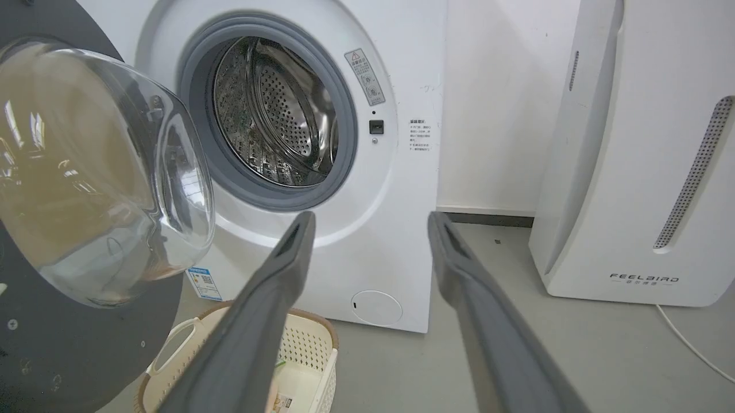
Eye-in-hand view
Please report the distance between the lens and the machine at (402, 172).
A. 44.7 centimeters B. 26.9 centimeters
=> A.
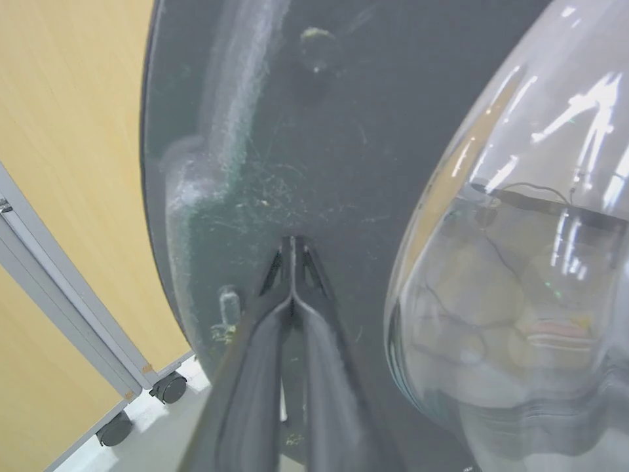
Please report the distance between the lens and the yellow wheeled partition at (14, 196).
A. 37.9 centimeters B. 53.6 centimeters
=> A.
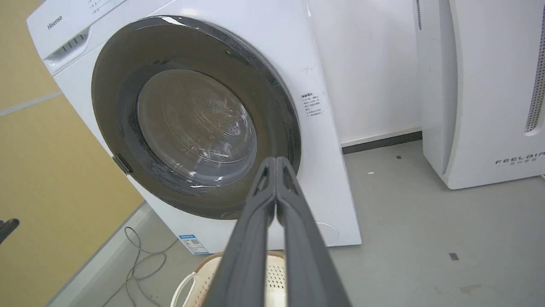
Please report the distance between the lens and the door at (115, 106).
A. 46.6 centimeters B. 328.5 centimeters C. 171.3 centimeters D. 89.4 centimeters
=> A.
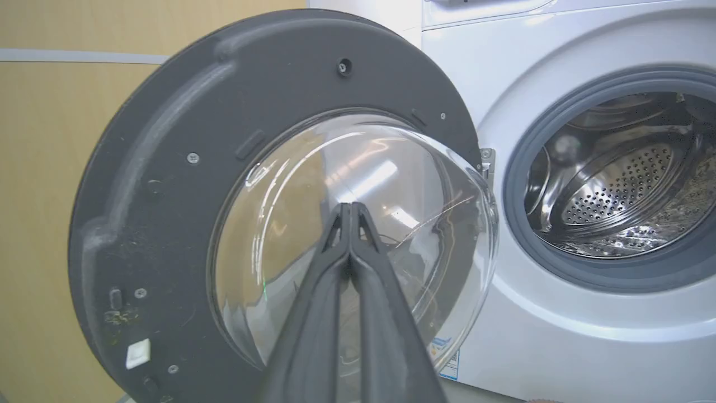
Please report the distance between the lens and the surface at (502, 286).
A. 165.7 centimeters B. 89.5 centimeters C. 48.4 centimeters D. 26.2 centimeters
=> C.
